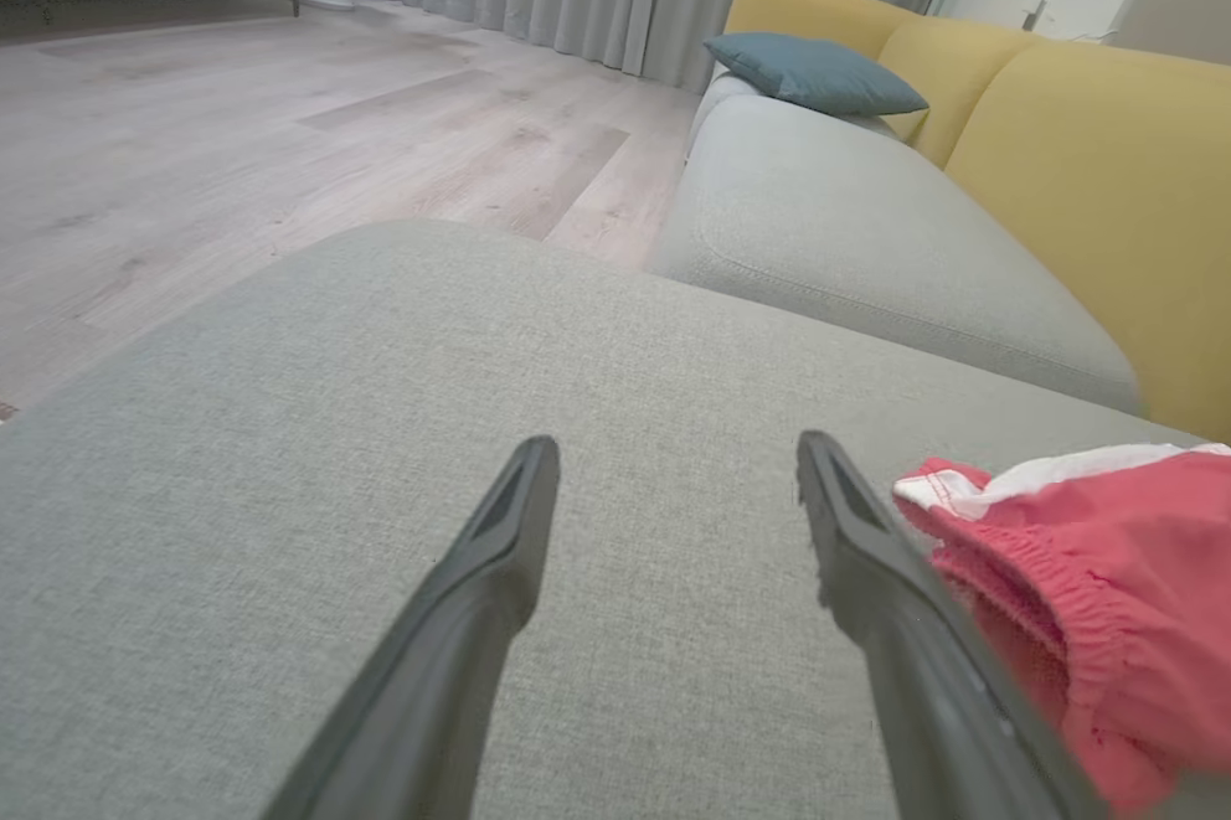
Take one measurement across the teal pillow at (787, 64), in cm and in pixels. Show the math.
True size ≈ 65.2 cm
Opposite edges: (707, 40), (925, 107)
Size in the image = √((925 - 707)² + (107 - 40)²) = 228 px
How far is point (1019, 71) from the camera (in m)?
1.300
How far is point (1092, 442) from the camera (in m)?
0.397
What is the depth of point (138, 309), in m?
0.812
